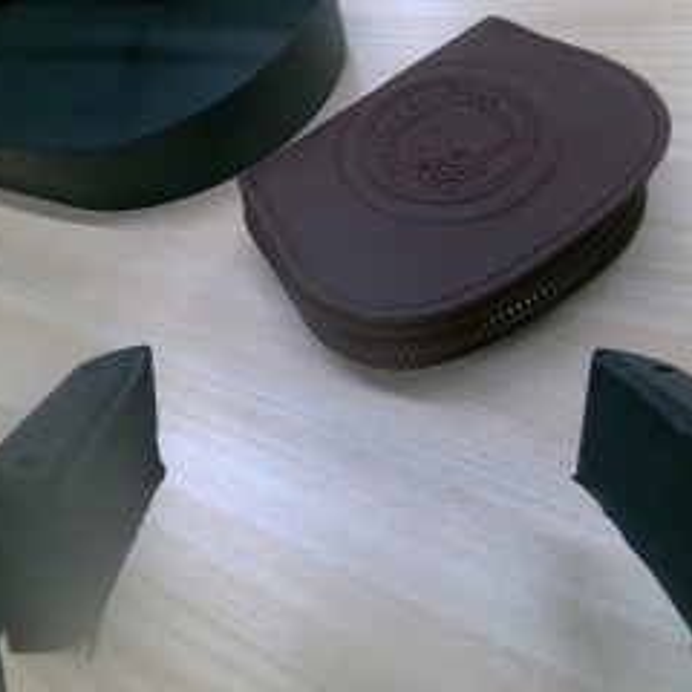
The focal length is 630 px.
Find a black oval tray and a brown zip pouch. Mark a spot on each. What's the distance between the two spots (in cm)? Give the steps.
Black oval tray: pixel (99, 105), depth ≈ 28.2 cm
Brown zip pouch: pixel (451, 203), depth ≈ 16.0 cm
Gap in the image plane ≈ 15.0 cm
Depth gap = 28.2 − 16.0 = 12.2 cm
Distance = √(gap in the image plane² + depth gap²) = √(15.0² + 12.2²) = 19.3 cm
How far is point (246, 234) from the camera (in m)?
0.21
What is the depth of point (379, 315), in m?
0.15
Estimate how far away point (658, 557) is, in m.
0.08
